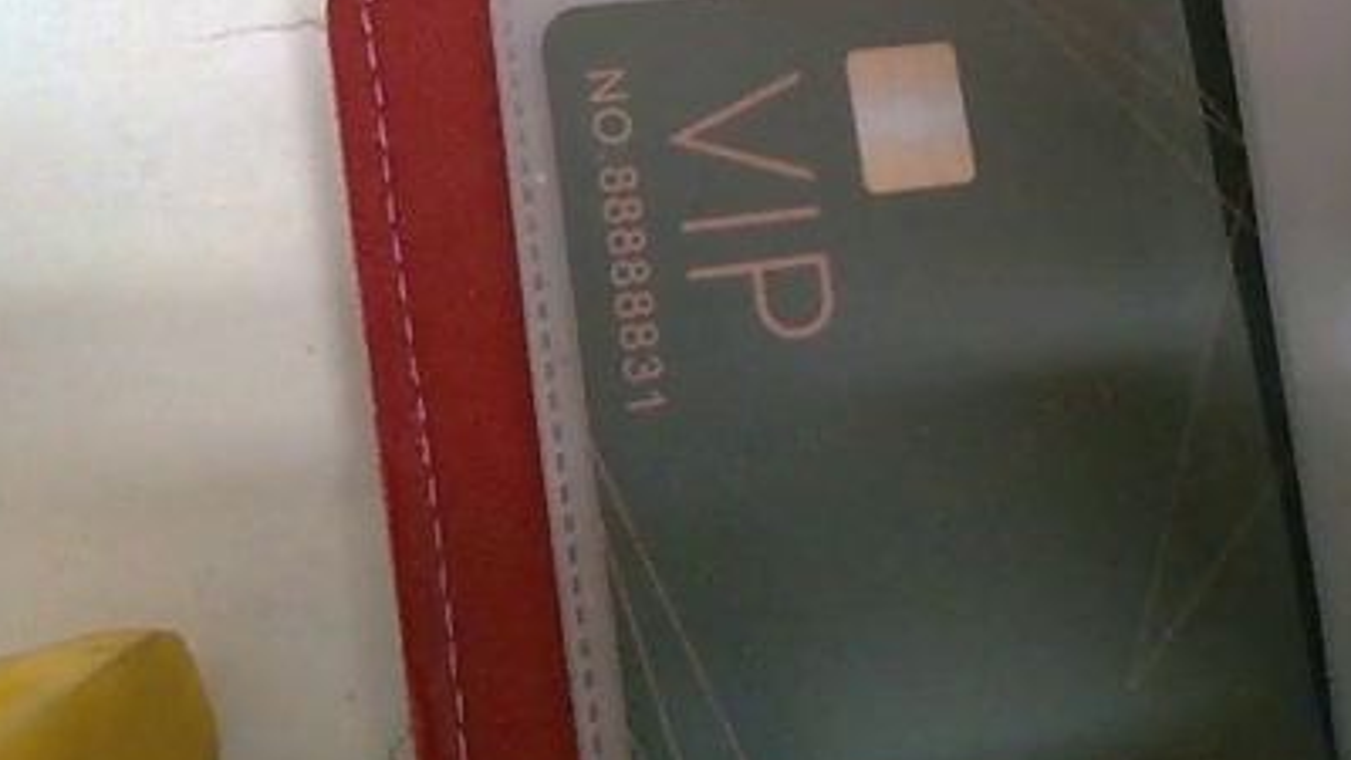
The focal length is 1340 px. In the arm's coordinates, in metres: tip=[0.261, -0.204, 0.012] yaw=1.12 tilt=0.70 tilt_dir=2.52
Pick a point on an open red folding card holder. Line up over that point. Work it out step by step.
Open red folding card holder: at (423, 511)
Where the gripper would land: (861, 703)
Error right in the picture ≈ -0.031 m
Error up in the picture ≈ 0.013 m
Picture right, in the arm's axes = (cos(yaw), sin(yaw)) = (cos(1.12), sin(1.12)) = (0.436, 0.900)
Picture up, in the arm's axes = (-sin(yaw), cos(yaw)) = (-0.900, 0.436)
Move = error right × picture right + error up × picture up = -0.031 × (0.436, 0.900) + 0.013 × (-0.900, 0.436) = (-0.025, -0.022) m
Target = tip + move = (0.261, -0.204) + (-0.025, -0.022) = (0.236, -0.226) m
Length of the move = √((-0.025)² + (-0.022)²) = 0.033 m
Already lined up (within 0.02 m)? 0.033 ≥ 0.02, so no
